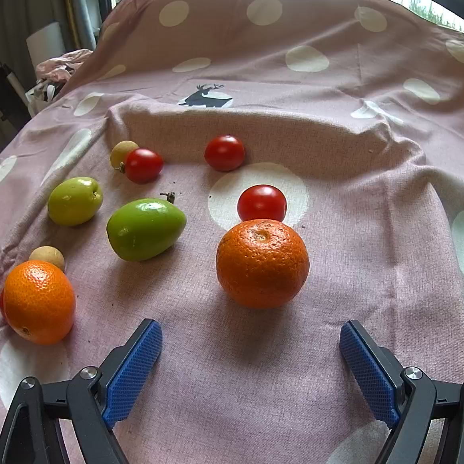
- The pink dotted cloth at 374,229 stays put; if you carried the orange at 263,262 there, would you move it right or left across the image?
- Right.
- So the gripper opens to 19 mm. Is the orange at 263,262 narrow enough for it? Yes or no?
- No.
